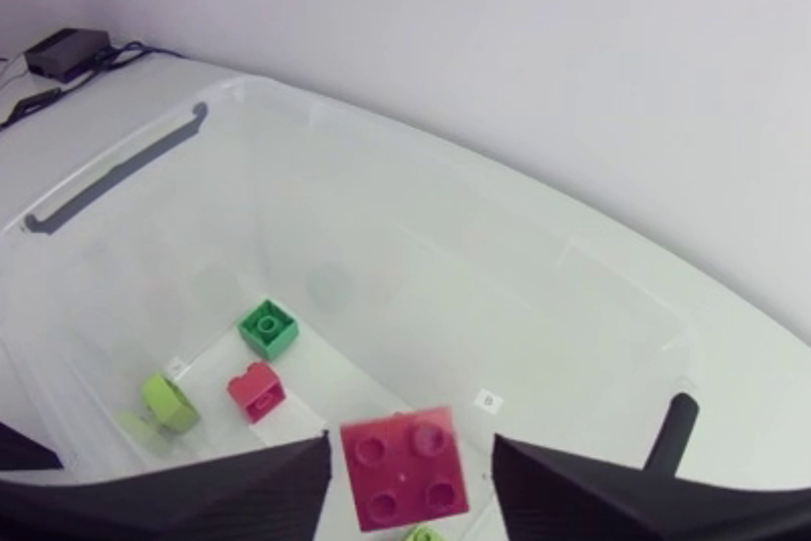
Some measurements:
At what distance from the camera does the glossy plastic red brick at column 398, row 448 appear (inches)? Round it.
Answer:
It's roughly 5 inches from the lens.
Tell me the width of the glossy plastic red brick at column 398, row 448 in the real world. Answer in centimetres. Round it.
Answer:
Somewhere near 3 centimetres.
